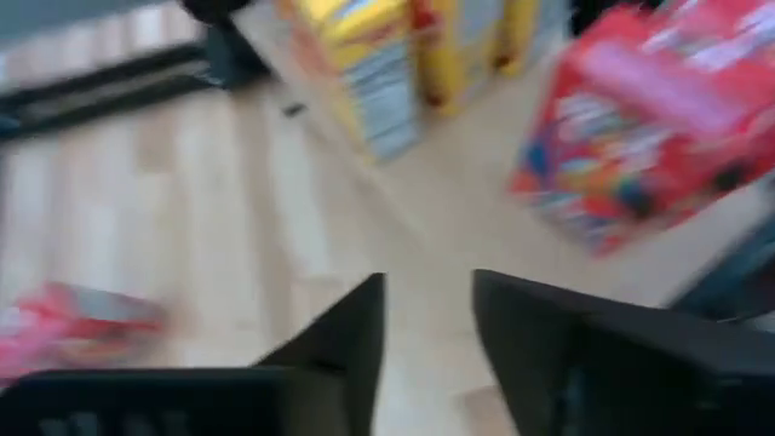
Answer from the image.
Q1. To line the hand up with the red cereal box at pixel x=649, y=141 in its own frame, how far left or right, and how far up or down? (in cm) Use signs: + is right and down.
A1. [9.6, -3.2]

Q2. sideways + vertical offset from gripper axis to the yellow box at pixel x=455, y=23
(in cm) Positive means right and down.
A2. [2.5, -8.5]

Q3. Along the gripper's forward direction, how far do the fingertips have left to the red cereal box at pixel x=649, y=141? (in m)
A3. 0.066

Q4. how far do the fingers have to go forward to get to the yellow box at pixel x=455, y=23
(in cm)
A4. 14.5

